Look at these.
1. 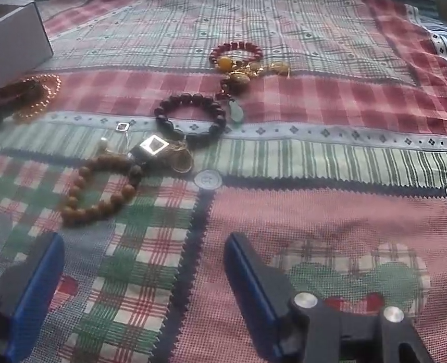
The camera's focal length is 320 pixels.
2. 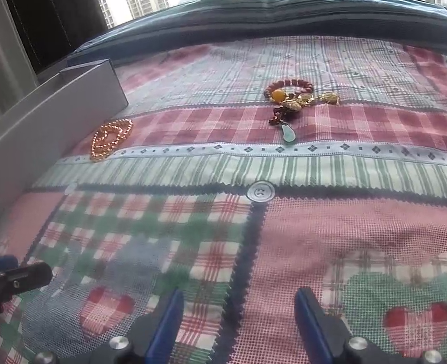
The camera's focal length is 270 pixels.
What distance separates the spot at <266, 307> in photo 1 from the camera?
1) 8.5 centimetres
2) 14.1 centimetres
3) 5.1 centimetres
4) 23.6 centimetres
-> 1
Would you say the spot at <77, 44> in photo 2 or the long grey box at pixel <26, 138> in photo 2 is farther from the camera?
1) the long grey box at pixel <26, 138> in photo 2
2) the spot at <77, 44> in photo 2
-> 2
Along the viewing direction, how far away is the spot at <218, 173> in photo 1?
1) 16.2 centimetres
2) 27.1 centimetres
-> 2
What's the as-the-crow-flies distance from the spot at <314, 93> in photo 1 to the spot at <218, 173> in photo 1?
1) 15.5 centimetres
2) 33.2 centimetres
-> 1
